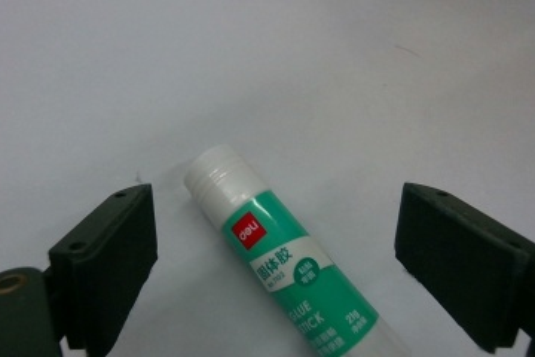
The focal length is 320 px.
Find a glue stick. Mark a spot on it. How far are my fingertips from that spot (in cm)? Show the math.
Where the fingertips would meet: at (278, 200), depth ≈ 11.4 cm
Glue stick: at (342, 326), depth ≈ 10.1 cm
Ahead = object depth − fingertip depth = 10.1 − 11.4 = -1.3 cm
Right of the fingertips ≈ 1.9 cm
Down from the fingertips ≈ 3.9 cm
Total distance = √(ahead² + right² + down²) = √((-1.3)² + 1.9² + 3.9²) = 4.5 cm
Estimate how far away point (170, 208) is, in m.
0.141
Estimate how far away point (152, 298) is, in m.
0.125
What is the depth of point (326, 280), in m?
0.106
